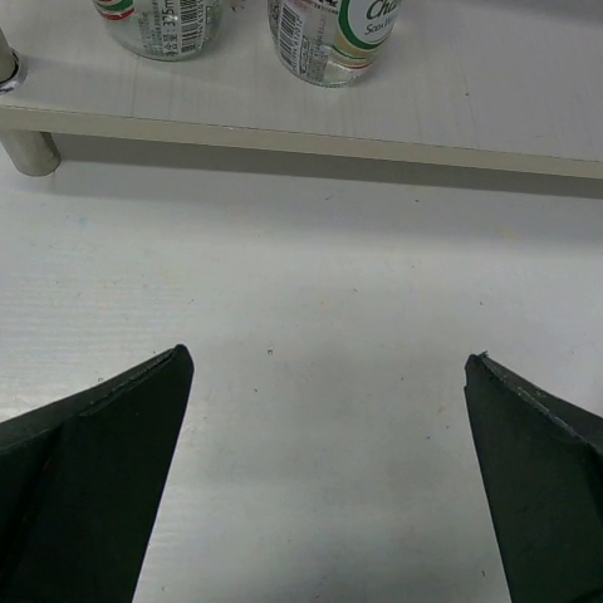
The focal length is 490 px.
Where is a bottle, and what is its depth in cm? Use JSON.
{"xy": [329, 40], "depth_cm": 23.5}
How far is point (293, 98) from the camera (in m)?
0.261
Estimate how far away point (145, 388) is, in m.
0.117
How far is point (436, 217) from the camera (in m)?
0.335
